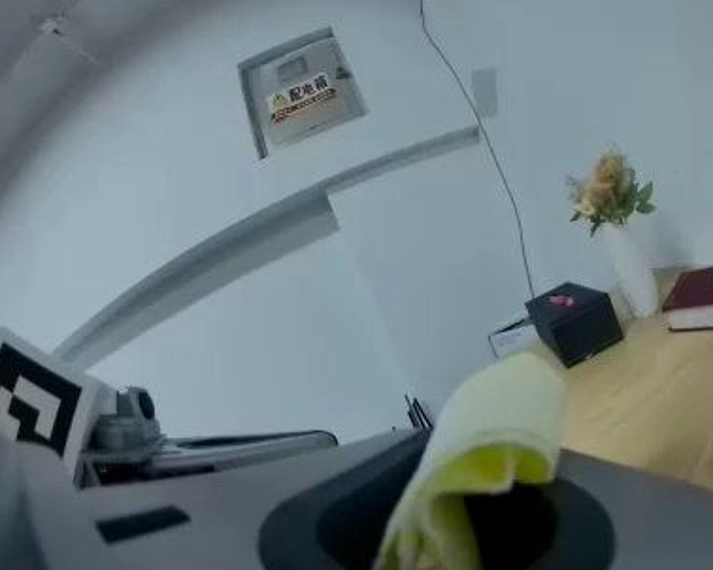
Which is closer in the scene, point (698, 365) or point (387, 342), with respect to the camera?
point (698, 365)

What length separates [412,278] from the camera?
3.474 ft

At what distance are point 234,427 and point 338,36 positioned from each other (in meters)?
1.788

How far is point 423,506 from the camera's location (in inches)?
2.57

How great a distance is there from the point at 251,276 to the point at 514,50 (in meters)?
1.316

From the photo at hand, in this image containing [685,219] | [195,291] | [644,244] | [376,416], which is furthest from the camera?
[195,291]

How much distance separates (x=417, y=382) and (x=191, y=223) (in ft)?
3.585

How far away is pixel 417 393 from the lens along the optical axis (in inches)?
41.37

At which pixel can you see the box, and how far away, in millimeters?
(576, 323), 380 millimeters

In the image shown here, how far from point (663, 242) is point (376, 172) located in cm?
98.8

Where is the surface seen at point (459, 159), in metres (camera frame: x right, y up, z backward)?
(0.391, 0.514, -1.037)

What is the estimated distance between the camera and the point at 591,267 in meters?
0.767

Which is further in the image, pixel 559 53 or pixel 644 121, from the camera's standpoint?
pixel 559 53

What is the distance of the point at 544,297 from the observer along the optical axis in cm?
54.3

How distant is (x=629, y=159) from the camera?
0.449 meters

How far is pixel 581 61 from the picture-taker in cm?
45.7

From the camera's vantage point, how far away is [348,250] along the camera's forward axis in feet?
3.856

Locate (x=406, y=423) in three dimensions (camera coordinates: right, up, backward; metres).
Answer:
(0.188, -0.590, -1.126)
